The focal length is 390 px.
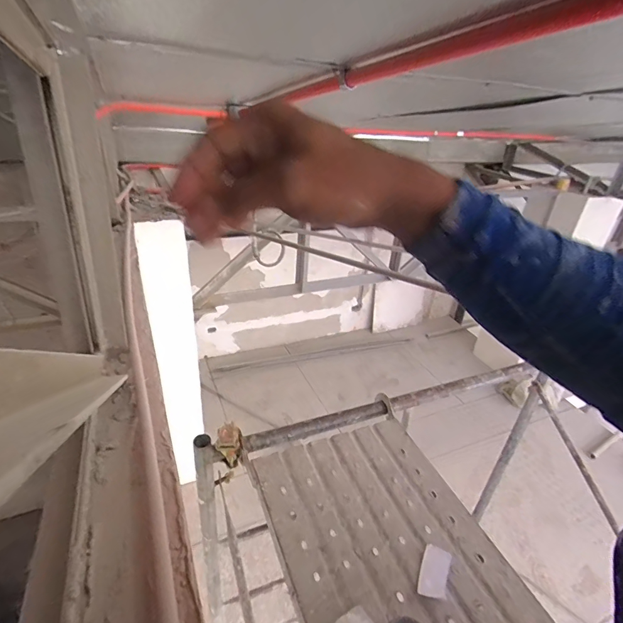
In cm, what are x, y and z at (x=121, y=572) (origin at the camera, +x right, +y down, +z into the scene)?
(-21.8, 29.9, 44.6)

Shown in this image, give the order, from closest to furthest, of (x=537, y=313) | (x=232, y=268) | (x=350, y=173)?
(x=350, y=173), (x=537, y=313), (x=232, y=268)

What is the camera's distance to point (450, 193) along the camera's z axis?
0.765 feet

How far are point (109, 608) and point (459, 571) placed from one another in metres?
0.609

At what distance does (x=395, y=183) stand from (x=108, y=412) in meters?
0.677

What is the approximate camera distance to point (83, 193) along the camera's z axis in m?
0.694

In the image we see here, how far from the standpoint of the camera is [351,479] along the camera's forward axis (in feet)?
2.913

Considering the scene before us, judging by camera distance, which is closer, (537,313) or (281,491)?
(537,313)

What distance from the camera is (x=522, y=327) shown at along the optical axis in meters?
0.275

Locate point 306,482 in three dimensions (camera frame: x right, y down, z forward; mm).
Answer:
(-11, 381, 868)

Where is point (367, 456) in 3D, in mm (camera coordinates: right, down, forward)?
(135, 354, 945)

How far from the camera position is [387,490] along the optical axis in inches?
34.26

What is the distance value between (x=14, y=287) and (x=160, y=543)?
2.020 metres

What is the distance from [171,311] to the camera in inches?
87.00

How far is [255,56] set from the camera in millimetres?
691

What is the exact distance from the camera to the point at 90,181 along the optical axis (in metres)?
0.695

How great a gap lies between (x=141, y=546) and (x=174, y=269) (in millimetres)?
1745

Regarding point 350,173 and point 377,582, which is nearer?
point 350,173

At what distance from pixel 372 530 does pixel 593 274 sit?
2.352 feet

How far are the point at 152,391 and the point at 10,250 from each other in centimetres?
172.9

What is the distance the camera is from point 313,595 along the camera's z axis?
668 mm

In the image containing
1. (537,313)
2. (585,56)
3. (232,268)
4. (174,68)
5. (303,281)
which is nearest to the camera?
(537,313)

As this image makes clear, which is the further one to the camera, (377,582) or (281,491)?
(281,491)
